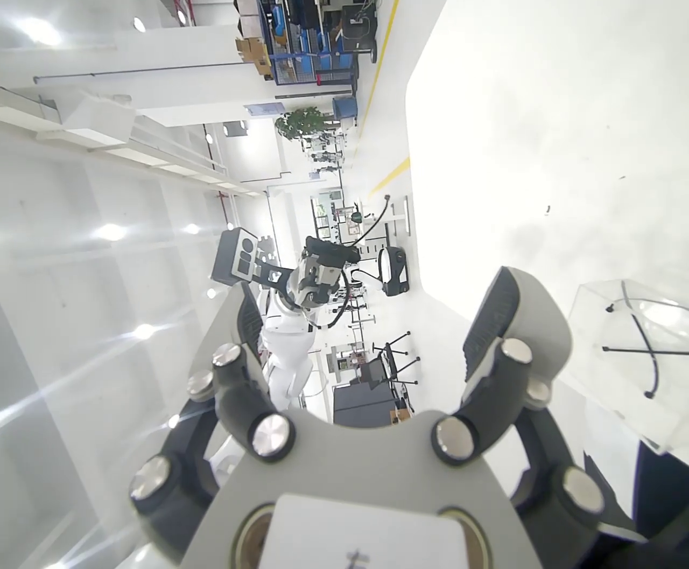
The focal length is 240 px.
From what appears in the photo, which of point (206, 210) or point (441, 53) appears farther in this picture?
point (206, 210)

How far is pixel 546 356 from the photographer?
0.239 ft

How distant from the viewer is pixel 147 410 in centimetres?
421.2

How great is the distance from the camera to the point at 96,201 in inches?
161.85

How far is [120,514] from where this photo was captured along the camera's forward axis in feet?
11.49

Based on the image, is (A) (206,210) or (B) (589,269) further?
(A) (206,210)

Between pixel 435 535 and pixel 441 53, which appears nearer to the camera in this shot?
pixel 435 535

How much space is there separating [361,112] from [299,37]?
136.8 centimetres

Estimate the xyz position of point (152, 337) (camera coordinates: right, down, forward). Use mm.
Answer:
(-4027, 1349, 4533)

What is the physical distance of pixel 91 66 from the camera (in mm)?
3712

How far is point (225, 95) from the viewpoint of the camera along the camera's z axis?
4.03 metres

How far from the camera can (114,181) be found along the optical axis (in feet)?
14.63

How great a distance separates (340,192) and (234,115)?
9.438ft

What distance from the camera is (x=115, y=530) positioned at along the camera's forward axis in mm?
3404

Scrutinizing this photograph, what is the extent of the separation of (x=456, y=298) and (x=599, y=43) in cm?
43.8

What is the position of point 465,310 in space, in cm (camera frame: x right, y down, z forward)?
(21.9, 9.7, 51.9)

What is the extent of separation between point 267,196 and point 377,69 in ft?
15.76

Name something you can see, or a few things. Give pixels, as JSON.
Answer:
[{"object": "clear box", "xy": [593, 323]}]
